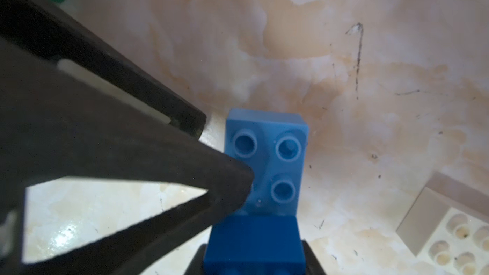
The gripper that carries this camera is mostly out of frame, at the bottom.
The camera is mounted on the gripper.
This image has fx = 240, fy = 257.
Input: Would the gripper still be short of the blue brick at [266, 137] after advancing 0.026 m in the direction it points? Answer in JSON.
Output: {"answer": false}
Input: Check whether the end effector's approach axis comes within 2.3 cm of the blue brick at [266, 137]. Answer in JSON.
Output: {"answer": false}
